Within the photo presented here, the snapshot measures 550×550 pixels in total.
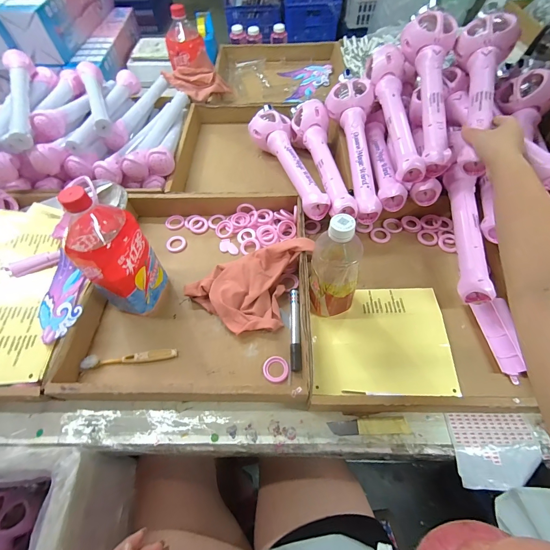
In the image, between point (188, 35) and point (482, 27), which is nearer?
point (482, 27)

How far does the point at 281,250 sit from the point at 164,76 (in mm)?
638

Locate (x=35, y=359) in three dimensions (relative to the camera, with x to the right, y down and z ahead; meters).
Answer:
(-0.337, 0.118, 0.417)

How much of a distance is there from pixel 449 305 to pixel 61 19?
3.638ft

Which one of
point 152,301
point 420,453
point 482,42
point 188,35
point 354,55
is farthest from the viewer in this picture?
point 354,55

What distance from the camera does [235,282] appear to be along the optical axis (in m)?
0.488

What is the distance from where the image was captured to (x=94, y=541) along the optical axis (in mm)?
410

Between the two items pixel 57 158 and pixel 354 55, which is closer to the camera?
pixel 57 158

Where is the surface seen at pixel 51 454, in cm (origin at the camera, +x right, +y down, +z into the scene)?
(-26.8, 21.4, 35.4)

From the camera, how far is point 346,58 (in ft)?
2.930

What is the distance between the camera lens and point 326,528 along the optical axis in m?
0.462

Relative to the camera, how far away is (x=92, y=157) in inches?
24.12

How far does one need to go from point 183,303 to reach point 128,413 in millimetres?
178

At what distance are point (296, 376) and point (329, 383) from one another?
50mm

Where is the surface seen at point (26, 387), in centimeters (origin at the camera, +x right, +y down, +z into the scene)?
(-33.2, 15.1, 39.5)

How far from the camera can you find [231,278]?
1.612ft

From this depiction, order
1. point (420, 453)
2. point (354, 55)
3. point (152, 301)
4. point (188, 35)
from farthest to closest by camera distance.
1. point (354, 55)
2. point (188, 35)
3. point (152, 301)
4. point (420, 453)

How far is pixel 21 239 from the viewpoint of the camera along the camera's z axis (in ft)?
1.741

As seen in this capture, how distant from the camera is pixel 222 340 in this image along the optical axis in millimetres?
469

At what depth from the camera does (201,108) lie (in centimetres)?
77.4

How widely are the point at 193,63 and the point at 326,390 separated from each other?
83.7 cm

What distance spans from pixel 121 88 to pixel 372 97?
571mm

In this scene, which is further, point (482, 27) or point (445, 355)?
point (482, 27)
